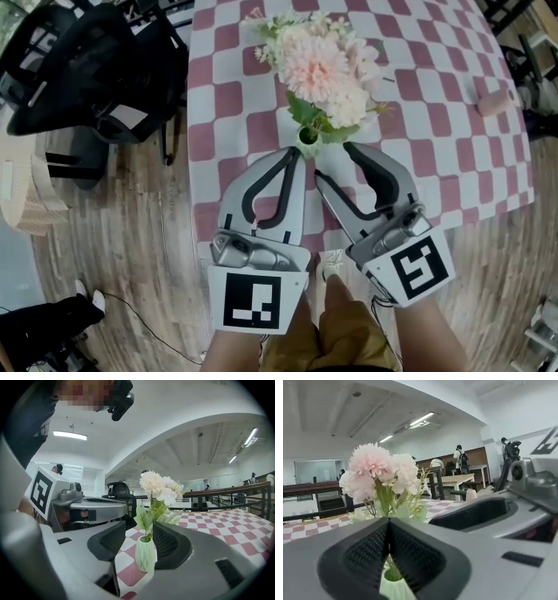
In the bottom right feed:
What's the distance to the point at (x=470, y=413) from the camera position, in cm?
326.0 centimeters
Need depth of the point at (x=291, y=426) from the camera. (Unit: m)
2.519 meters
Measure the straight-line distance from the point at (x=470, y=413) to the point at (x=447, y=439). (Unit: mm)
2229 millimeters
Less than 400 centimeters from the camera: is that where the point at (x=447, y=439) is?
nope
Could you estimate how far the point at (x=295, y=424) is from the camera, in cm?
252.5 centimeters
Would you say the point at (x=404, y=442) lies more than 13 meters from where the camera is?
nope
